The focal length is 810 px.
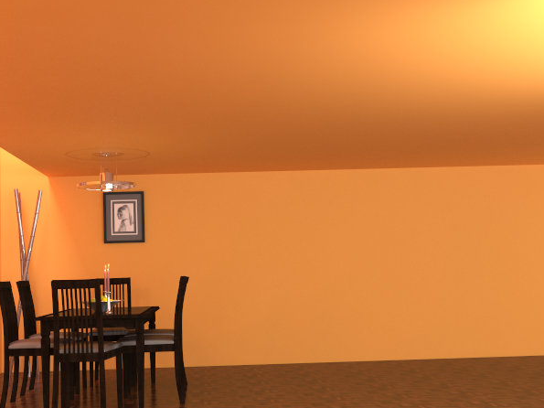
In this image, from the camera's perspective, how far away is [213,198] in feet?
23.8

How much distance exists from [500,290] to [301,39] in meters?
4.82

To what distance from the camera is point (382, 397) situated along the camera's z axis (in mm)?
5155

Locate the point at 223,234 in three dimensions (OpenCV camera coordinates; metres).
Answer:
(-0.43, 0.27, 7.22)

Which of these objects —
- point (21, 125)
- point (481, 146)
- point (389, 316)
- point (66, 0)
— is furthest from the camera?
point (389, 316)

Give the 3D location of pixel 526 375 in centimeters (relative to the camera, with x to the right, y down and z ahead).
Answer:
(186, 126, 605)

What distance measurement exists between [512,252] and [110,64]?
5.01 m

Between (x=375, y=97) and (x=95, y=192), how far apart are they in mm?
3563

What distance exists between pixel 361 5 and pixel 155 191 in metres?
4.62

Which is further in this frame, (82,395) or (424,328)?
(424,328)

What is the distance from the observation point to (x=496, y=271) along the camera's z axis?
24.3ft

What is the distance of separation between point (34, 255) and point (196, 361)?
1712 millimetres

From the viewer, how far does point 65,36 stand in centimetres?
301

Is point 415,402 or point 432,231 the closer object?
point 415,402

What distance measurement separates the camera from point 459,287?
24.1ft

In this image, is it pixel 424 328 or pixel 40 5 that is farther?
pixel 424 328

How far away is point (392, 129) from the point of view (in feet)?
17.5

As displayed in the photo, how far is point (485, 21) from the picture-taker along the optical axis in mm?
3070

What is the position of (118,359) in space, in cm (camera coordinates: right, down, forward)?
(-95, 96, 496)

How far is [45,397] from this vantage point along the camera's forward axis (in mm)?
4859

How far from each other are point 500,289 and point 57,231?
400 centimetres

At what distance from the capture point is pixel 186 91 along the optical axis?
13.1ft

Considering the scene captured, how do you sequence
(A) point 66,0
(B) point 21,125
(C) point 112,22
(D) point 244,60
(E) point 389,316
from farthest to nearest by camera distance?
(E) point 389,316 → (B) point 21,125 → (D) point 244,60 → (C) point 112,22 → (A) point 66,0
